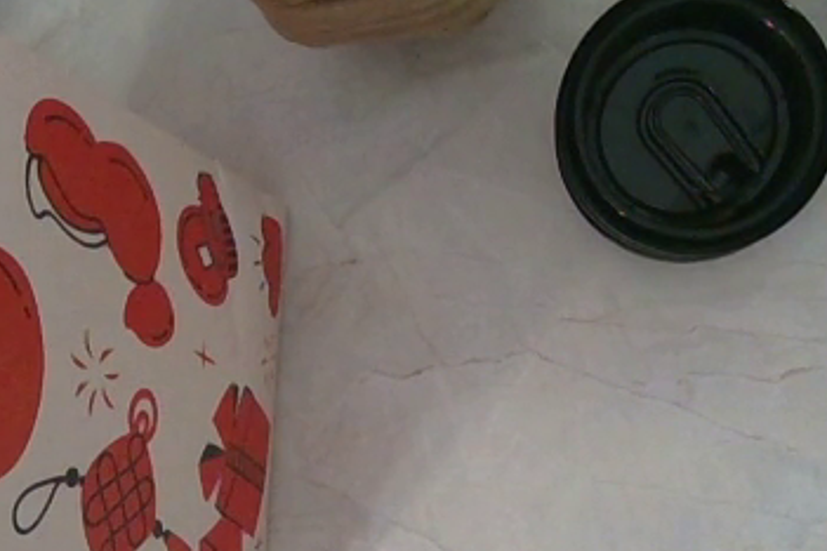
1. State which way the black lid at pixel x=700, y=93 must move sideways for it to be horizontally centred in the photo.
left
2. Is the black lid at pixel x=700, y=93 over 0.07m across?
Yes
